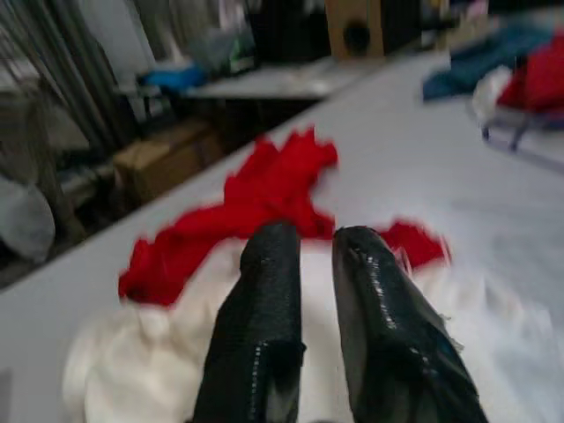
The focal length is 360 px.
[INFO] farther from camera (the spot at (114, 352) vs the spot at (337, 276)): the spot at (114, 352)
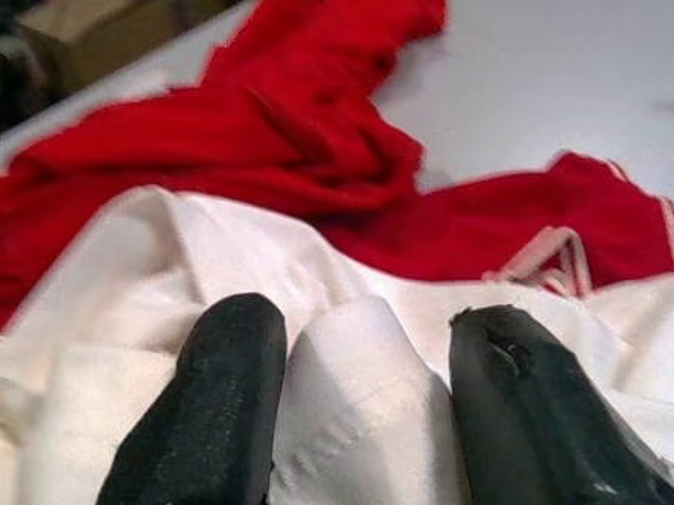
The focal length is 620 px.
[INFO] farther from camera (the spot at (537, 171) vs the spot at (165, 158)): the spot at (537, 171)
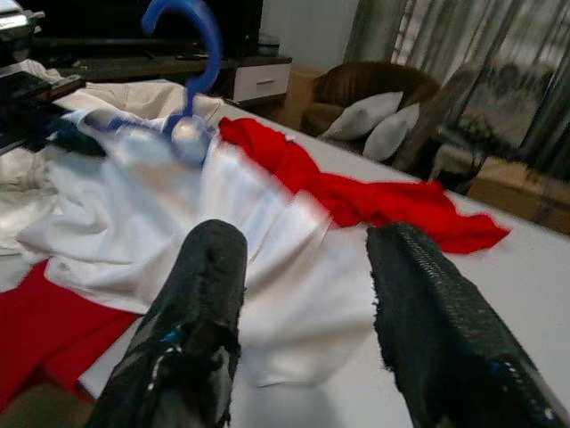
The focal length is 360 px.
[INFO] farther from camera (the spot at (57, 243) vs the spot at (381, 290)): the spot at (57, 243)
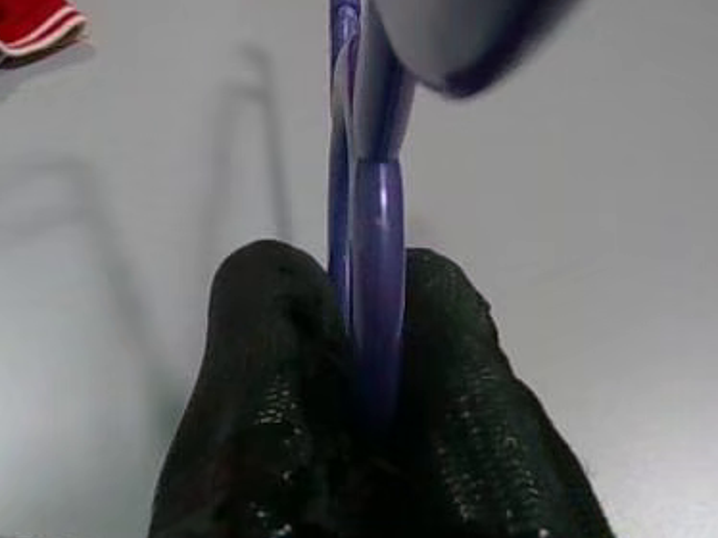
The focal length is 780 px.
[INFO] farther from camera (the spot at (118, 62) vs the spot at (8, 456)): the spot at (118, 62)
